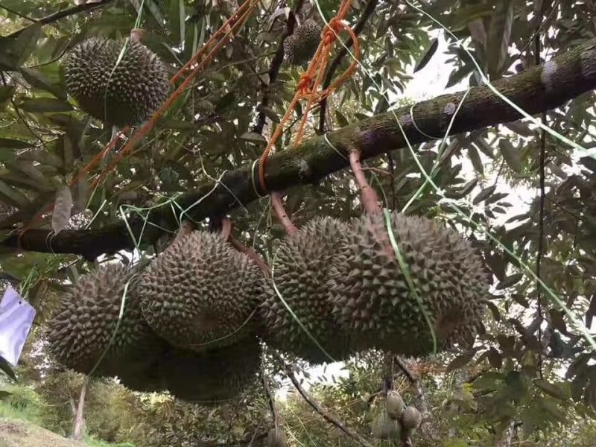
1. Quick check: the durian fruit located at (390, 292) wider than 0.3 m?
No
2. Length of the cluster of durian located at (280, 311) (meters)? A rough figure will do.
0.7 m
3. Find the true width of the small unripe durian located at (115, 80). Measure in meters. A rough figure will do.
0.2 m
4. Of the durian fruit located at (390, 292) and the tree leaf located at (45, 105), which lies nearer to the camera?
The durian fruit
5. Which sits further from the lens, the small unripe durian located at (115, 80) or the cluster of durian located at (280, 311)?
The small unripe durian
